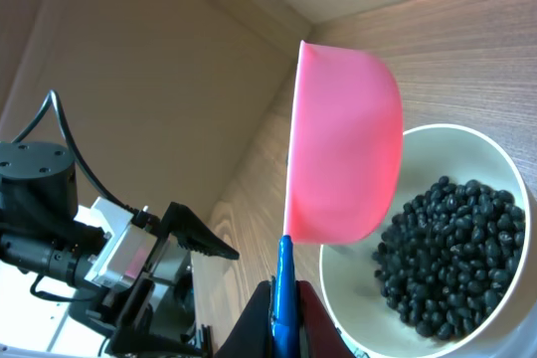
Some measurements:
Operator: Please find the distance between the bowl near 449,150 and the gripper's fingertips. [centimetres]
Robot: 20.4 centimetres.
